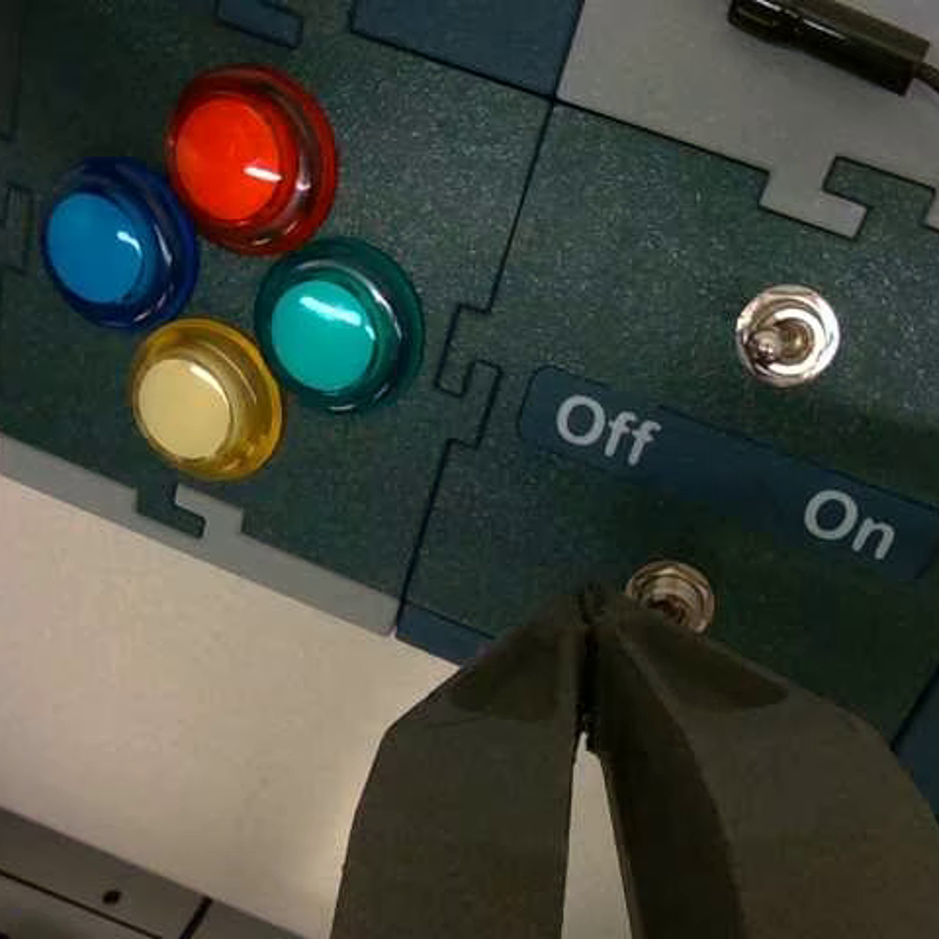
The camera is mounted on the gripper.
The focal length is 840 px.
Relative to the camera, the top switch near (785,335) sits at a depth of 140 mm.
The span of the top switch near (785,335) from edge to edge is 17 mm.
